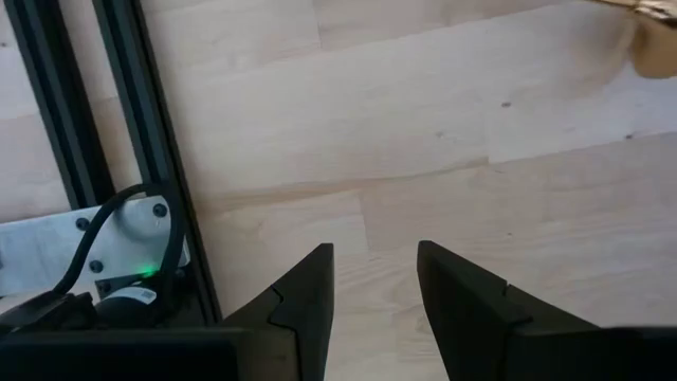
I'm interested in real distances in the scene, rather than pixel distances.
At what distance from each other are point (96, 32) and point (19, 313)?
7.76 inches

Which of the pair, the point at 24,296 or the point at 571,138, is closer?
the point at 571,138

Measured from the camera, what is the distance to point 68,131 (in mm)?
238

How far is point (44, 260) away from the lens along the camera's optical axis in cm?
24.4

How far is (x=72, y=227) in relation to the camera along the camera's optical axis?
0.237 m

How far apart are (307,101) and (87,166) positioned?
0.537ft

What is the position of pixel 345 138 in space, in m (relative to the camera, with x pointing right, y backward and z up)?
(0.003, -0.237, 0.038)

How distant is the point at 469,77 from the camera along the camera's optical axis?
0.736 ft

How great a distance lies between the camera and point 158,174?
0.234 m

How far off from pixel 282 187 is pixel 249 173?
0.027 m

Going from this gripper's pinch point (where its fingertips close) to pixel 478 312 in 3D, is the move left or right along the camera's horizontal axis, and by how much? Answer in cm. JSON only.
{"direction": "right", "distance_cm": 1.7}

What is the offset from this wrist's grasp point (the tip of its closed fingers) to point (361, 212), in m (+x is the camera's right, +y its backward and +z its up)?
(0.004, -0.136, 0.006)

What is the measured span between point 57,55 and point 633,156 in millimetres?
395

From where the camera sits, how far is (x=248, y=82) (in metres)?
0.234

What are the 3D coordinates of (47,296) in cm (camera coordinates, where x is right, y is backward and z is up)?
(-13.0, -15.0, -4.6)

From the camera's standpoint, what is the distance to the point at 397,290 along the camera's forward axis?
0.834 feet

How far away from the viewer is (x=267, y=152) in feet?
0.795

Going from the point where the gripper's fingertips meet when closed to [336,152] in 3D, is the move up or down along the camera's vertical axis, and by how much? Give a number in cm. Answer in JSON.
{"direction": "up", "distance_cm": 4.8}

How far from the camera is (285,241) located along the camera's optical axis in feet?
0.831

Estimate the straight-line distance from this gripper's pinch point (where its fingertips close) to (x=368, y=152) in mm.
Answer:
137

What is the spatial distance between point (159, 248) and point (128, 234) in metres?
0.023

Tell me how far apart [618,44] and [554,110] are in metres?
0.053

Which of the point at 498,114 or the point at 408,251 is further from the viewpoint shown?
the point at 408,251

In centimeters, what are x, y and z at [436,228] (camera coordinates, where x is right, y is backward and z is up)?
(6.8, -24.4, -2.4)
